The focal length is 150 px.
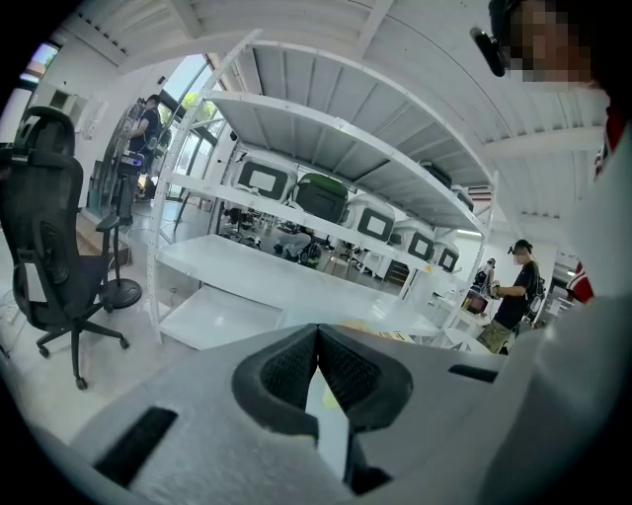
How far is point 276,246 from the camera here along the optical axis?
273.5 centimetres

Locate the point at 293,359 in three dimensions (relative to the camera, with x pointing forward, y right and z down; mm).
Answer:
(77, -13, 66)

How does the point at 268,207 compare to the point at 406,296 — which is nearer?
the point at 268,207

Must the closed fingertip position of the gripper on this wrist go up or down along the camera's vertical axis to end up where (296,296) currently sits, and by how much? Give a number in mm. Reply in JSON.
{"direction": "down", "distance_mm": 178}

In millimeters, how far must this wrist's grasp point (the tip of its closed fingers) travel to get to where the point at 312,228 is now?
490

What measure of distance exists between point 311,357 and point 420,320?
4.189ft

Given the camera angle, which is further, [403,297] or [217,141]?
[217,141]

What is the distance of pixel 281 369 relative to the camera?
0.07 metres

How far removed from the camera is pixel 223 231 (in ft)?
7.32

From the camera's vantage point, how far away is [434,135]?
26.59 inches

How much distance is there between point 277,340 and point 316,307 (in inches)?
25.29

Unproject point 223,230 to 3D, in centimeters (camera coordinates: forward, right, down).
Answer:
(229.9, -155.4, -33.9)

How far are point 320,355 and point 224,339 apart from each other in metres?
1.00

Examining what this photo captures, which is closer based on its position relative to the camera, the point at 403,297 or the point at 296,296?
the point at 296,296

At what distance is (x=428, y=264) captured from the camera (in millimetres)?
693

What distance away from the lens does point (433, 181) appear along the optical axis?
1.951 ft

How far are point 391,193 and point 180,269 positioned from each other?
143.4 cm

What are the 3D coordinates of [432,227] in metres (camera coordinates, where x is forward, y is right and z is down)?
(1.316, 1.235, -0.240)

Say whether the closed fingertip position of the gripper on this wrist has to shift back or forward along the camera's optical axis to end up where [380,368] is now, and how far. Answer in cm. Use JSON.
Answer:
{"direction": "back", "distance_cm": 5.6}

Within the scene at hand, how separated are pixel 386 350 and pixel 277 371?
5.9 centimetres

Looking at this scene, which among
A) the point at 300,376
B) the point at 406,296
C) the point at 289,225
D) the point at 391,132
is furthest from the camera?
the point at 289,225

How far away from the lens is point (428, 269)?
698 mm

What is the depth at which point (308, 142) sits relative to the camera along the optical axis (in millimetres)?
766

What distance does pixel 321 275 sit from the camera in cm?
117.9

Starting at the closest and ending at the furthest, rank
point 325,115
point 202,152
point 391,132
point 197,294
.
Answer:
point 325,115, point 391,132, point 197,294, point 202,152

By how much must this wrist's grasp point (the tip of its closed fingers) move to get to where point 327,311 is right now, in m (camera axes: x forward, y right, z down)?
(0.572, 0.053, 0.242)

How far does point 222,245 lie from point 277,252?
1748 mm
